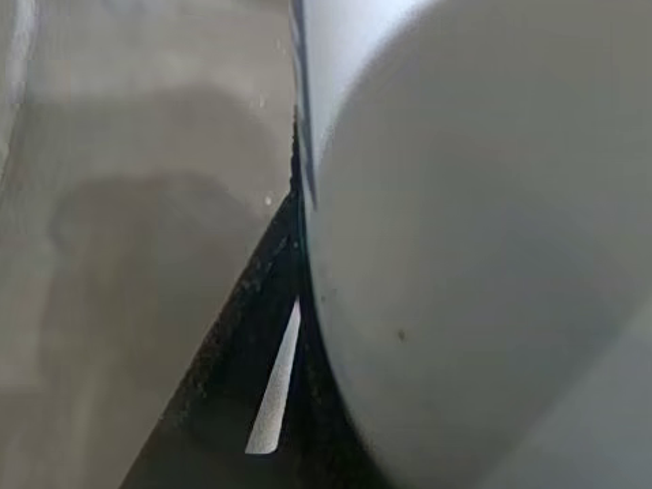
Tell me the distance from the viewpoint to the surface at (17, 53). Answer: 11.6 in
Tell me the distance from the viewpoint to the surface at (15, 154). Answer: 11.3 in
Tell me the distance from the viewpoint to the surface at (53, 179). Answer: 11.2 in
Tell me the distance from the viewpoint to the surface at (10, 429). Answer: 10.1 in
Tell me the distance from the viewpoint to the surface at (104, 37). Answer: 11.9 in
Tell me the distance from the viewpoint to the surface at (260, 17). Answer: 12.2 in
